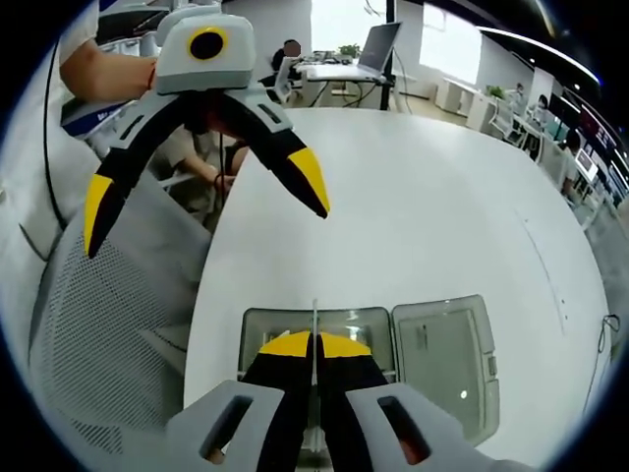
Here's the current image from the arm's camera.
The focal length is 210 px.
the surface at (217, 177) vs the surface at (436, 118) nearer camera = surface at (217, 177)
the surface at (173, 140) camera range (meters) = 0.569
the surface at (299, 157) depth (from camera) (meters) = 0.131
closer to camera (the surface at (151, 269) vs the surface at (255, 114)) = surface at (255, 114)
